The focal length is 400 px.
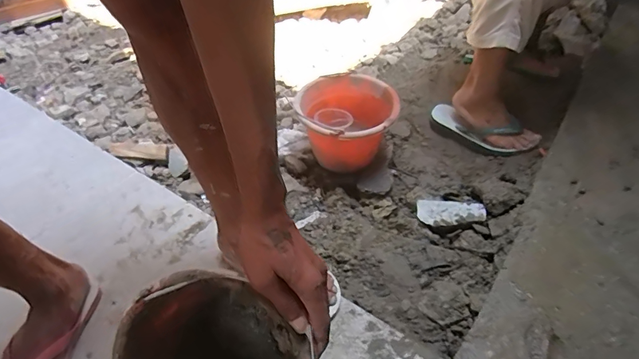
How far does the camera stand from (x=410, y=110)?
3.470ft

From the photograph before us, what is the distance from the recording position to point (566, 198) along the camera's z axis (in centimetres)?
78.4

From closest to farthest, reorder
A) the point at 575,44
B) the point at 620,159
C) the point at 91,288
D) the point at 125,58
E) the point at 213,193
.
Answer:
1. the point at 213,193
2. the point at 91,288
3. the point at 620,159
4. the point at 575,44
5. the point at 125,58

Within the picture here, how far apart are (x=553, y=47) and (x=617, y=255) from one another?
32.21 inches

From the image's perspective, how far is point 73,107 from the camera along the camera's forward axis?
122.5 cm

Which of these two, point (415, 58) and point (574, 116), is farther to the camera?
point (415, 58)

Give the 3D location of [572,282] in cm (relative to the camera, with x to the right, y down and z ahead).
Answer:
(42.9, 17.4, 67.0)

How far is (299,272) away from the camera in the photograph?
0.364 meters

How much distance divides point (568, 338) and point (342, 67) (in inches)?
38.58

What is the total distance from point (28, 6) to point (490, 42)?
6.894 feet

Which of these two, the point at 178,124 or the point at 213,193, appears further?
the point at 213,193

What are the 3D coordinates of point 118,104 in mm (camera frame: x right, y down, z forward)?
(-631, -235, 1243)

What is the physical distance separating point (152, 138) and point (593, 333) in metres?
1.076

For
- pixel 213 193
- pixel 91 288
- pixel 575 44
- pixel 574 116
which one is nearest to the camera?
pixel 213 193

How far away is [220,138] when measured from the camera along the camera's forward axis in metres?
0.535

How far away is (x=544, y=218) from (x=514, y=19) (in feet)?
1.368

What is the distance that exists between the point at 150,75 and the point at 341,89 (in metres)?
0.579

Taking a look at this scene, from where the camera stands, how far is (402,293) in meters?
0.702

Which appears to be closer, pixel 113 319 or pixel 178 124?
pixel 178 124

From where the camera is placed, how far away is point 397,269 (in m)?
0.733

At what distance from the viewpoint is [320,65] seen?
1.323 m

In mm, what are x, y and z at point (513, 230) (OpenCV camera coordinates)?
(377, 100, 769)

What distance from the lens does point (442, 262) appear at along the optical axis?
743 mm
